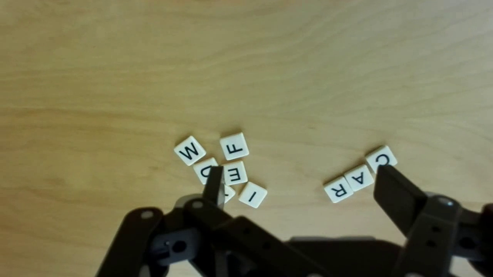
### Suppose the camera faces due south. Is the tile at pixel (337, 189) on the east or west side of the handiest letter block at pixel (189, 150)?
west

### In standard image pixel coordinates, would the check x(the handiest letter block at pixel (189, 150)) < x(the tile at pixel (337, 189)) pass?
yes

